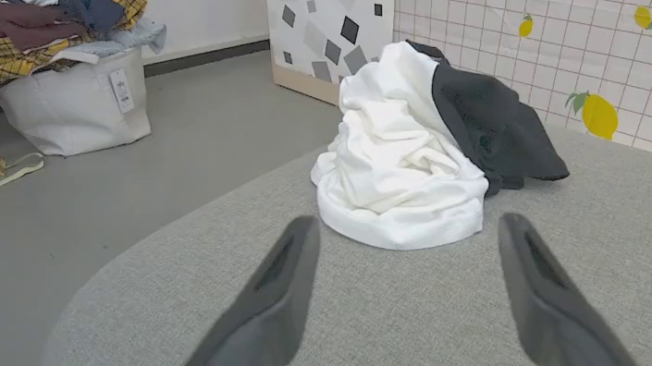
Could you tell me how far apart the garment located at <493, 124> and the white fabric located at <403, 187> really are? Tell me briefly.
I'd say 9.9 centimetres.
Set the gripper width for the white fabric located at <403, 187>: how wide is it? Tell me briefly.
Something like 11.0 centimetres.
